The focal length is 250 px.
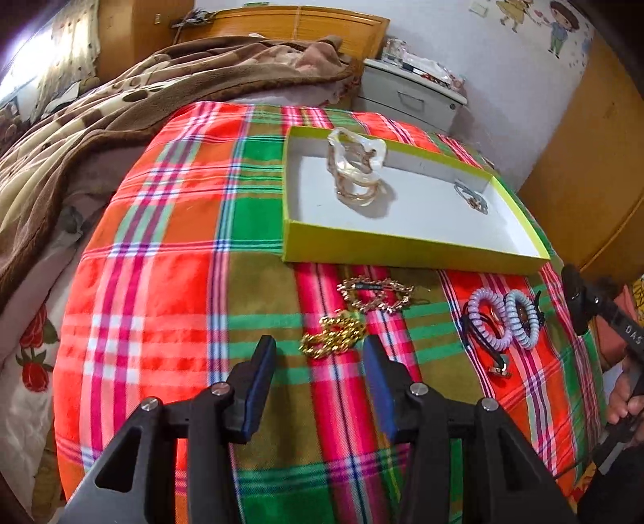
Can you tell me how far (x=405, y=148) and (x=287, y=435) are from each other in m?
0.28

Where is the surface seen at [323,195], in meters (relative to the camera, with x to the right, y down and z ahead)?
(0.004, -0.069, 0.200)

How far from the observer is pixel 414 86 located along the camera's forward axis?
2.119 feet

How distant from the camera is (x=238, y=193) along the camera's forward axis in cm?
18.7

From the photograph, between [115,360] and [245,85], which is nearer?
[115,360]

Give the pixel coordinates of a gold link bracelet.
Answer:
(376, 294)

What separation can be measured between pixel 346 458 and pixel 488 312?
155mm

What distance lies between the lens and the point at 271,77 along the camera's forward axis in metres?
0.45

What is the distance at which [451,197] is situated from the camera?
0.25 meters

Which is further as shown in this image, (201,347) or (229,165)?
(229,165)

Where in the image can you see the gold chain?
(334,337)

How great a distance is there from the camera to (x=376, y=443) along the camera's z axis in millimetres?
105

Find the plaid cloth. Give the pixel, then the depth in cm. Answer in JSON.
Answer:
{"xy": [161, 250], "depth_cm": 14.3}

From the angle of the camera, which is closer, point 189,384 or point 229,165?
point 189,384

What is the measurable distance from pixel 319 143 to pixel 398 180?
3.60 inches

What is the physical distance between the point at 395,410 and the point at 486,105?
1482 mm

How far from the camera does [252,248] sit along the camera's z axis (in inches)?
6.23

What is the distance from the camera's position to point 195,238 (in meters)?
0.15

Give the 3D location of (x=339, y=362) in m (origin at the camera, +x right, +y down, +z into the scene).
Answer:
(0.011, 0.046, 0.129)

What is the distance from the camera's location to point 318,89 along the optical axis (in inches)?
21.80
